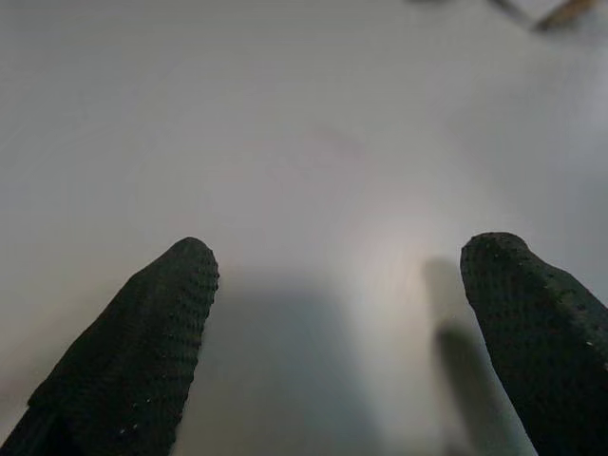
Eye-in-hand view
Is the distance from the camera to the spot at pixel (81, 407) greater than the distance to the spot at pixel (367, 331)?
No.
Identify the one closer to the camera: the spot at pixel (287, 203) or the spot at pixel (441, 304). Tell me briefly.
It's the spot at pixel (441, 304).
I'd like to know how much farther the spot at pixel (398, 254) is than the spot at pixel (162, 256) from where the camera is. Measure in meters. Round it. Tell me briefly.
My estimate is 0.04 meters.
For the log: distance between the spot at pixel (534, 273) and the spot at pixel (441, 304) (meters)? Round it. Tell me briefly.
0.04 meters or so.
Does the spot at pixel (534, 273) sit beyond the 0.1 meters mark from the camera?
No.
